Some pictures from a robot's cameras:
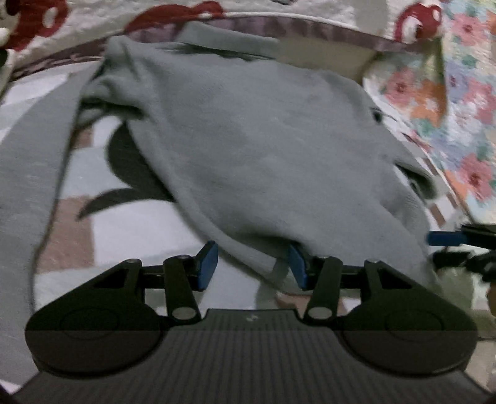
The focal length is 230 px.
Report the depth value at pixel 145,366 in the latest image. 3.9 centimeters.
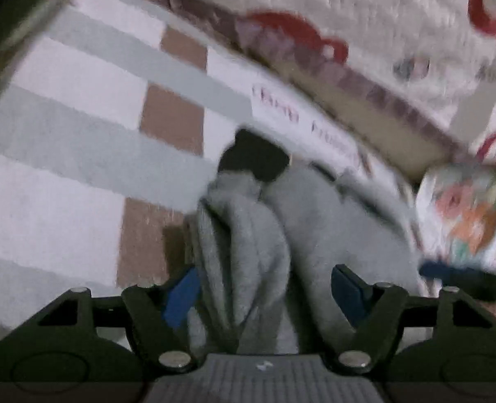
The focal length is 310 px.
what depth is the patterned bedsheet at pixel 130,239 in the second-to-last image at 15.9 centimeters.
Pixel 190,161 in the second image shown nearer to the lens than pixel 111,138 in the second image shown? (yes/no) No.
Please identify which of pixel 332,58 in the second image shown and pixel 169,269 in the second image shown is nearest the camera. Pixel 169,269 in the second image shown.
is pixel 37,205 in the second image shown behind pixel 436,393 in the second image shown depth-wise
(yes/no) Yes.
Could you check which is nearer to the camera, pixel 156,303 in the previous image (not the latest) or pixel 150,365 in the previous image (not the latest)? Pixel 150,365 in the previous image (not the latest).
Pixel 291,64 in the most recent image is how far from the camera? 50.3 centimeters.
